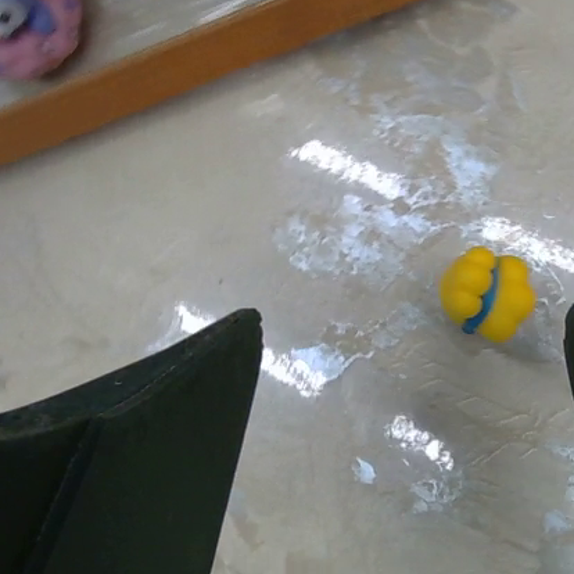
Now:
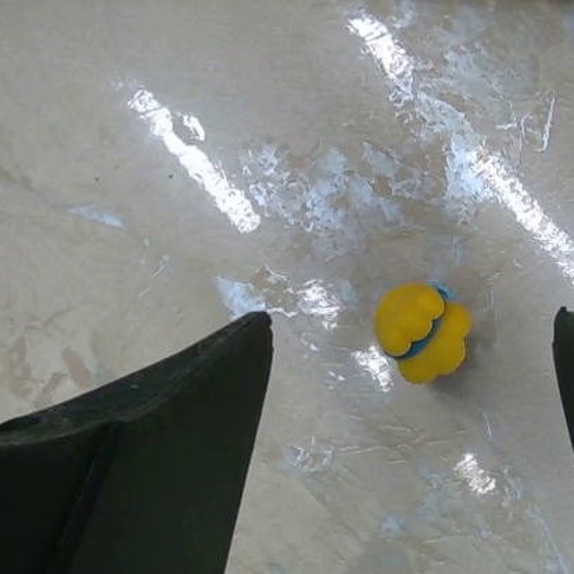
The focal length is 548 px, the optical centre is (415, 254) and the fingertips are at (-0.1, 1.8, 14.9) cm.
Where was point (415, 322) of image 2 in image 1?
[477, 276]
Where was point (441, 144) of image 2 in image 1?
[434, 149]
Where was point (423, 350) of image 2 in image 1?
[494, 304]
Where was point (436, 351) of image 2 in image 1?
[505, 301]
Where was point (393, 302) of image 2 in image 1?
[451, 270]
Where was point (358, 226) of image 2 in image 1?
[395, 249]
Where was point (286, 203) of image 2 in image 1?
[325, 258]
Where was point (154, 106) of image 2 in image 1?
[186, 229]
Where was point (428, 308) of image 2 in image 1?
[483, 261]
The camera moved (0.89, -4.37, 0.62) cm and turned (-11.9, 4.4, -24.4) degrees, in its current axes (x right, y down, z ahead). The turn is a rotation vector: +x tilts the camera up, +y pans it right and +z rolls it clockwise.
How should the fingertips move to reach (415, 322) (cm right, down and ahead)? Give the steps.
In image 1: (477, 276)
Lens distortion: small
With the camera's turn undone = (477, 276) rotated by (11.9, -4.4, 24.4) degrees = (446, 180)
Shift in y = 180 - 322 = -142 px
Pixels from centre = 180 - 254 = -74 px
Depth = (focal length * move down - pixels from centre * move ahead) / shift = (548 * (-4.37) - (-74) * 0.62) / (-142) = (-2394.76 - (-45.88)) / (-142) = -2348.88 / (-142) = 16.5 cm
Right of the camera = (x - centre x) * depth / focal length = (415 - 415) * 16.5 / 548 = 0.0 cm
Down from the camera = (y - centre y) * depth / focal length = (322 - 254) * 16.5 / 548 = 2.0 cm
From the fingertips = (right, down, depth) - fingertips = (0.0, 2.0, 16.5) - (-0.1, 1.8, 14.9) = (0.1, 0.2, 1.6) cm
Between the fingers? maybe
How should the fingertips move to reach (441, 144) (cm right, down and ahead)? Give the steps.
In image 1: (434, 149)
Lens distortion: small
With the camera's turn undone = (434, 149) rotated by (11.9, -4.4, 24.4) degrees = (462, 38)
Shift in y = 38 - 144 = -106 px
Pixels from centre = 38 - 254 = -216 px
Depth = (focal length * move down - pixels from centre * move ahead) / shift = (548 * (-4.37) - (-216) * 0.62) / (-106) = (-2394.76 - (-133.92)) / (-106) = -2260.84 / (-106) = 21.3 cm
Right of the camera = (x - centre x) * depth / focal length = (441 - 415) * 21.3 / 548 = 1.0 cm
Down from the camera = (y - centre y) * depth / focal length = (144 - 254) * 21.3 / 548 = -4.3 cm
From the fingertips = (right, down, depth) - fingertips = (1.0, -4.3, 21.3) - (-0.1, 1.8, 14.9) = (1.1, -6.1, 6.4) cm
Between the fingers? no
